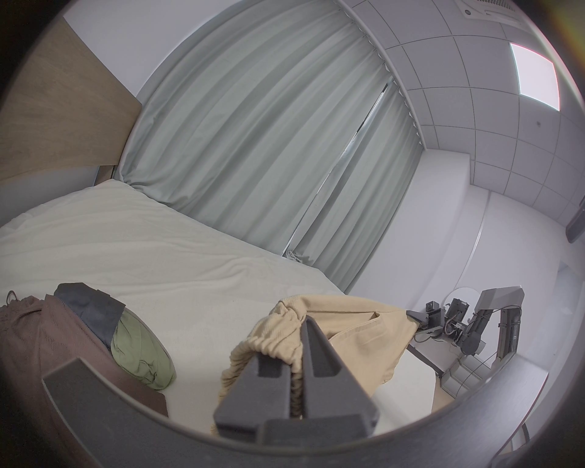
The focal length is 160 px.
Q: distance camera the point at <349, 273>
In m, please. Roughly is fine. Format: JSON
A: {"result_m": 2.0}
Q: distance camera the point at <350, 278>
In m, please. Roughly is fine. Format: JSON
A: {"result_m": 2.1}
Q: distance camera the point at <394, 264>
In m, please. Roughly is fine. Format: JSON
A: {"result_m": 1.9}
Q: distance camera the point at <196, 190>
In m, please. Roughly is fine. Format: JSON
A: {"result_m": 0.9}
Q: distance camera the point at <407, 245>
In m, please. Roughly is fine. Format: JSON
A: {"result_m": 1.9}
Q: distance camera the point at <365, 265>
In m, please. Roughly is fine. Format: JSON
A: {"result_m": 2.1}
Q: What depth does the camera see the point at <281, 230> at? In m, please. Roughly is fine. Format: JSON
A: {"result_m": 1.4}
